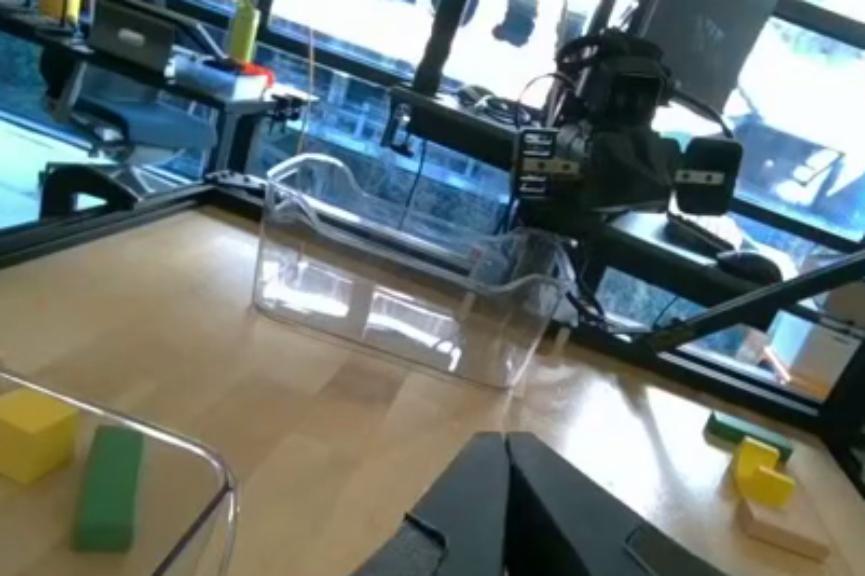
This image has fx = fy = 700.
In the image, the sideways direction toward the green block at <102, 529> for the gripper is left.
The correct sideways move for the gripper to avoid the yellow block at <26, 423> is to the right.
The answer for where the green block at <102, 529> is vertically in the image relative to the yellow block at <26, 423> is down.
